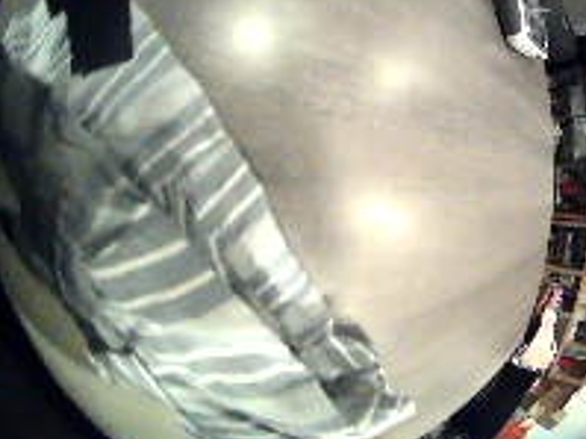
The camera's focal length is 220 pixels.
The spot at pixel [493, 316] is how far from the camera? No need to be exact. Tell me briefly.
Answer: The camera sees the spot at pixel [493, 316] at a depth of 10 in.
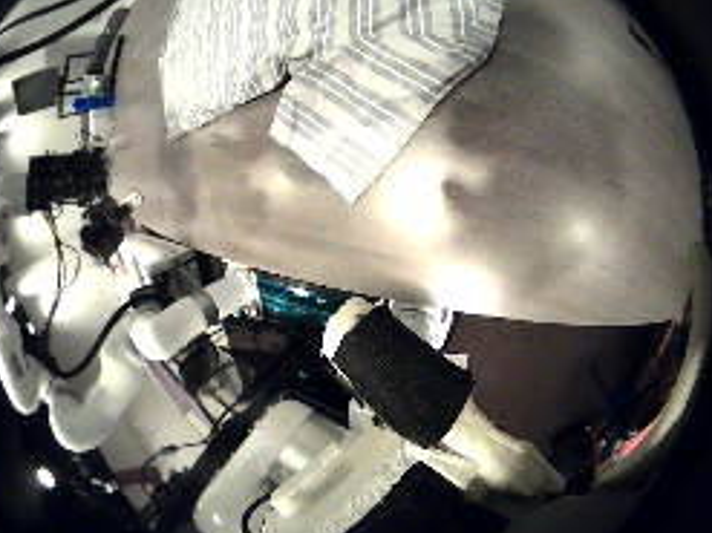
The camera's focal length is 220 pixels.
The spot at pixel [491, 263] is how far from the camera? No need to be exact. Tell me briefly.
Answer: The camera sees the spot at pixel [491, 263] at a depth of 9 in.
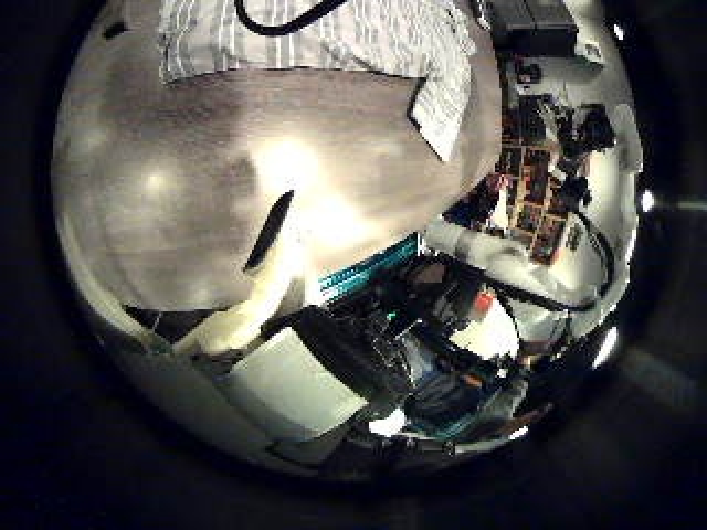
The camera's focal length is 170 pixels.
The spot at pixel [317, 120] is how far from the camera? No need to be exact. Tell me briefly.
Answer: The camera sees the spot at pixel [317, 120] at a depth of 7 in.
